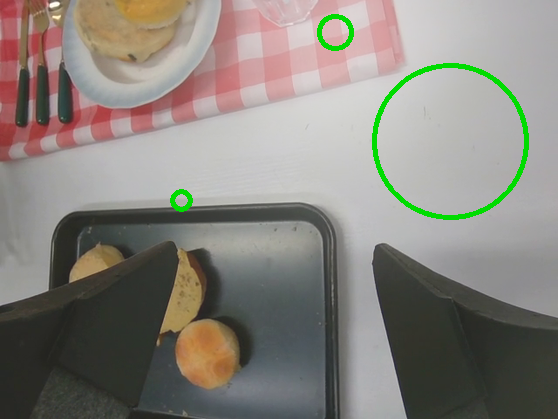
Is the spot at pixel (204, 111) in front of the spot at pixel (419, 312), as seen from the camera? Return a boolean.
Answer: False
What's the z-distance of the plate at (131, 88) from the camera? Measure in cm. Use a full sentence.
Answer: From the viewpoint of this photo, the plate at (131, 88) is 37.8 cm away.
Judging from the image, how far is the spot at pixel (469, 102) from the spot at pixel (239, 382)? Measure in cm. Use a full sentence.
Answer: The spot at pixel (469, 102) and the spot at pixel (239, 382) are 35.8 cm apart.
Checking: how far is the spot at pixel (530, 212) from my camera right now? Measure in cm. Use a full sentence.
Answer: From where the picture was taken, the spot at pixel (530, 212) is about 29.6 cm away.
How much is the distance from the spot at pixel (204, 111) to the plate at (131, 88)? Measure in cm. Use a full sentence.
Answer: The distance of the spot at pixel (204, 111) from the plate at (131, 88) is about 8.6 cm.
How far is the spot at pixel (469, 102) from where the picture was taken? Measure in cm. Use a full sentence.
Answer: From the lens, the spot at pixel (469, 102) is about 31.7 cm away.
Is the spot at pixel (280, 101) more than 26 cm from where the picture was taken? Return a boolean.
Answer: True
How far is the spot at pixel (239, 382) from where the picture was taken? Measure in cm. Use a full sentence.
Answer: Seen from the camera, the spot at pixel (239, 382) lies at a depth of 35.2 cm.
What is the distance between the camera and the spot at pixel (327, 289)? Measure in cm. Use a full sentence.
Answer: The camera depth at the spot at pixel (327, 289) is 33.0 cm.
